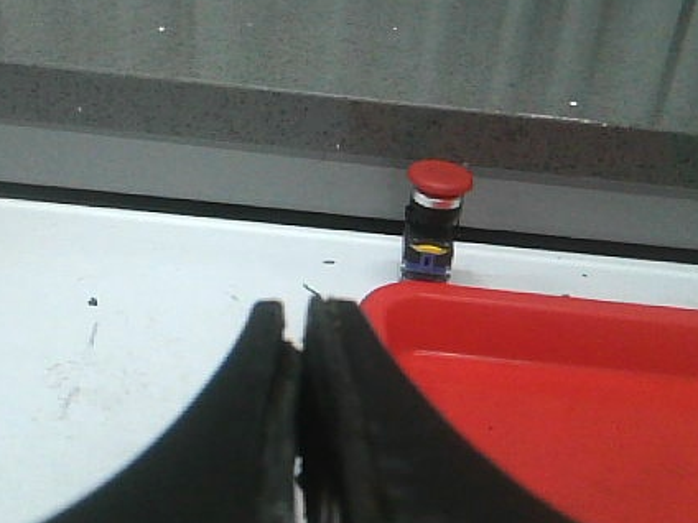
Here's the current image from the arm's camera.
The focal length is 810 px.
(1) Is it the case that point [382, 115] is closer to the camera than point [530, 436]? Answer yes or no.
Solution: No.
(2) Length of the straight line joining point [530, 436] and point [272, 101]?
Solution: 10.0 inches.
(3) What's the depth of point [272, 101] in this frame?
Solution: 20.0 inches.
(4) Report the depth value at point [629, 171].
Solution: 21.2 inches.
